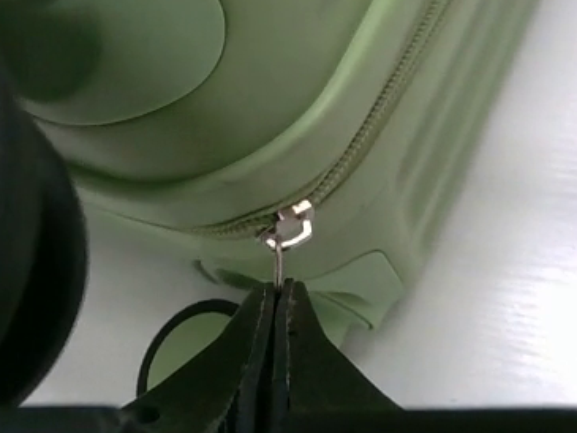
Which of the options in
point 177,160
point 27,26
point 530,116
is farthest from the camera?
point 530,116

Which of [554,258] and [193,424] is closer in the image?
[193,424]

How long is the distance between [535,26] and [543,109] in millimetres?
48

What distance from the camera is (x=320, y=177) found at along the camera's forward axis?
0.457ft

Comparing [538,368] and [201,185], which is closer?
[201,185]

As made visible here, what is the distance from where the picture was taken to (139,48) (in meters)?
0.104

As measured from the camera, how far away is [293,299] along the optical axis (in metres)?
0.131

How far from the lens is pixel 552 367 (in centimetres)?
22.2

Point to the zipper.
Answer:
[407,65]

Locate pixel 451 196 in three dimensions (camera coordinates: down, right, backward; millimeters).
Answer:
(-8, 69, -264)

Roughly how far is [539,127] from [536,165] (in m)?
0.019

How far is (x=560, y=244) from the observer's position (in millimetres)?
241

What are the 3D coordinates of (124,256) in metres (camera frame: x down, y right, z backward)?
(0.020, -0.083, -0.316)

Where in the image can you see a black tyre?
[13,247]

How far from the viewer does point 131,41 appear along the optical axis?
103 mm

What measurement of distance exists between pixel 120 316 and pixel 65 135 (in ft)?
0.625

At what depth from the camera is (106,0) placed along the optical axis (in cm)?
9.7

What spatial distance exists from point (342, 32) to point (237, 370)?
0.234 feet

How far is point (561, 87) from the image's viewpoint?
270 mm
